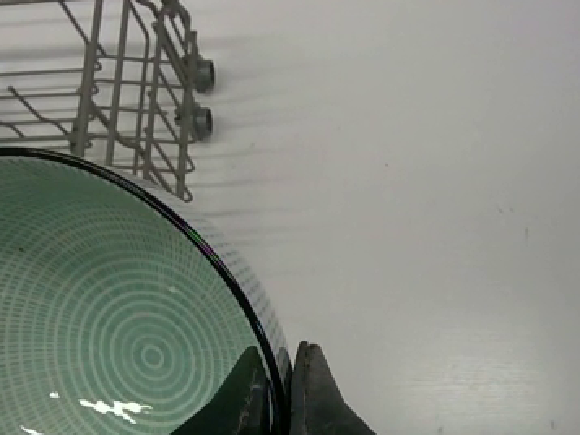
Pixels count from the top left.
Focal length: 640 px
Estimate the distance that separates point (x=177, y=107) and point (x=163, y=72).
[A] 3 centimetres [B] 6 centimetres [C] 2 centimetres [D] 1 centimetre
B
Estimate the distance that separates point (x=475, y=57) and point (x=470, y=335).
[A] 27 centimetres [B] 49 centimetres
A
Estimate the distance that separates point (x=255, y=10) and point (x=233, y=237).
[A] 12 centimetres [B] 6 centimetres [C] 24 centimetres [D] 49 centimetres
C
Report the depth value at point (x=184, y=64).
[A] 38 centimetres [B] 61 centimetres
B
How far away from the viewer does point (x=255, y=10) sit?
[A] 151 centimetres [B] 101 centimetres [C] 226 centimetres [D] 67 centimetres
D
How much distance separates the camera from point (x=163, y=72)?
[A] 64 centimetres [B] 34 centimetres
A
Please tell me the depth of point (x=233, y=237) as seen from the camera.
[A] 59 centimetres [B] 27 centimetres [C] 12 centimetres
A
